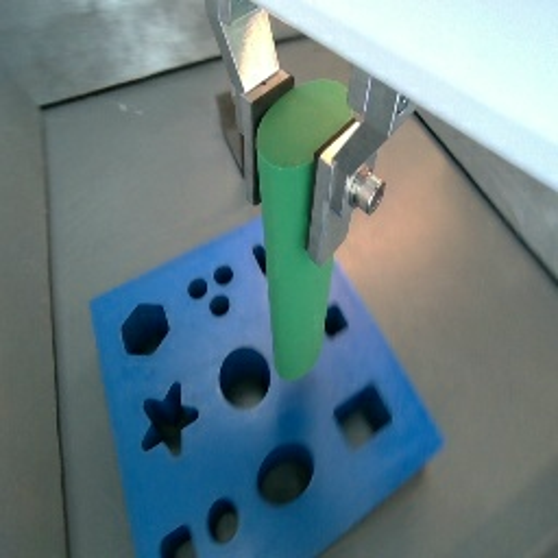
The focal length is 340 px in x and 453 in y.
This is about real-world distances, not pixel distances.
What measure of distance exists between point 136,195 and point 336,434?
0.34m

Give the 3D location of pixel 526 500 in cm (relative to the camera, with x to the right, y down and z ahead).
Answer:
(21.9, 14.2, 29.2)

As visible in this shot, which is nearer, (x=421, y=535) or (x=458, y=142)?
(x=421, y=535)

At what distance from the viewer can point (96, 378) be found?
336 mm

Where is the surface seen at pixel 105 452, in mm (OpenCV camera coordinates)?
(-150, 116, 305)

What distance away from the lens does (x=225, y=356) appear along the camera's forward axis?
29.4cm

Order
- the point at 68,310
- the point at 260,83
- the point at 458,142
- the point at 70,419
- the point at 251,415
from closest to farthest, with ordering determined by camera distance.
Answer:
the point at 260,83, the point at 251,415, the point at 70,419, the point at 68,310, the point at 458,142

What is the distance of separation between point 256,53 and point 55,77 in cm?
55.0

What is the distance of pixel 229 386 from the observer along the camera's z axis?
1.061 feet

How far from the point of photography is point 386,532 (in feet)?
0.92

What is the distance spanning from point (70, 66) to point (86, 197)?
0.663 feet

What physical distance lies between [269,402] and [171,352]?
0.299 feet

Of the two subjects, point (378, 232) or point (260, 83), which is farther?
point (378, 232)

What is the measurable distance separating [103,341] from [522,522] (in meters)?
0.38

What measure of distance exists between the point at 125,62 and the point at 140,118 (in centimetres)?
9.6

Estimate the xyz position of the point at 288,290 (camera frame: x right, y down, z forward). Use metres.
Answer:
(0.008, 0.004, 0.171)

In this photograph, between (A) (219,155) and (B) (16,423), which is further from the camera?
(A) (219,155)

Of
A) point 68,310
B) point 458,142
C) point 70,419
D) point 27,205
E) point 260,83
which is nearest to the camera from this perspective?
point 260,83

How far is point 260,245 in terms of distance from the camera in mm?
350

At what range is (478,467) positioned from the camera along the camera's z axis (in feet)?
0.99

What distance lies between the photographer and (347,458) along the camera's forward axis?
0.847 feet

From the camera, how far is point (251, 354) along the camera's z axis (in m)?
0.31

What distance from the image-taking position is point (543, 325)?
1.209 feet
